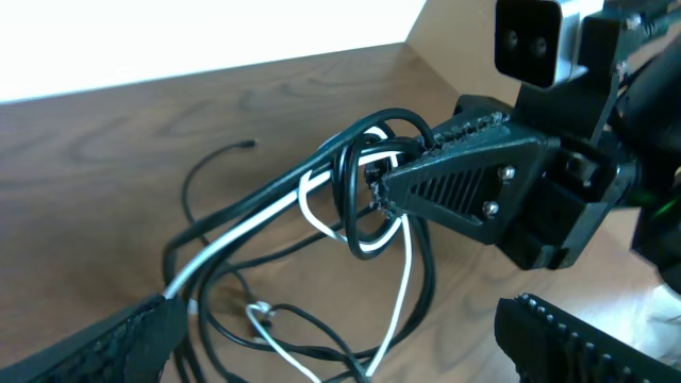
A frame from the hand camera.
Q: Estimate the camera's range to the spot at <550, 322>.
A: 0.076m
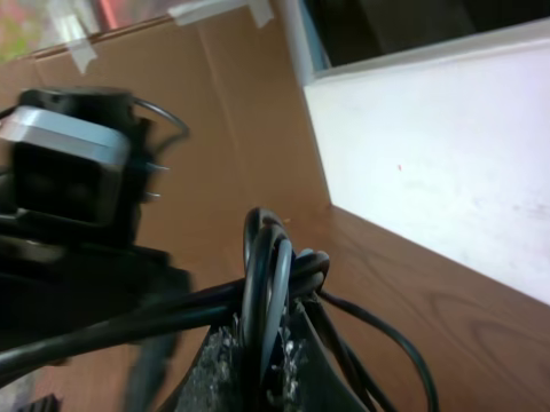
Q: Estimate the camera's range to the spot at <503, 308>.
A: 0.565m
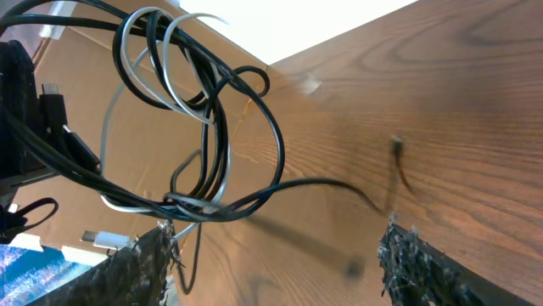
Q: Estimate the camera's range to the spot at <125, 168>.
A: 0.859m
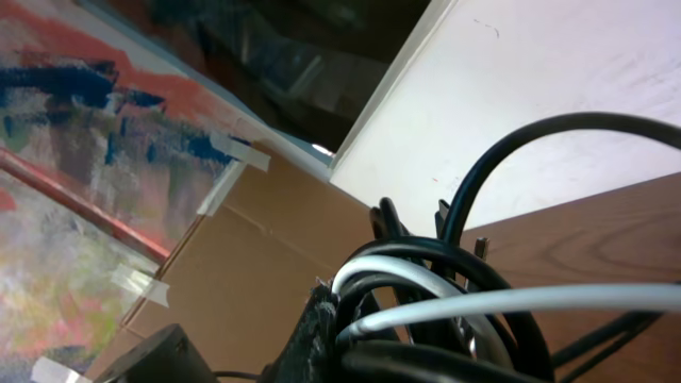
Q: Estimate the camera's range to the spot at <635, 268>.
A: 0.407m
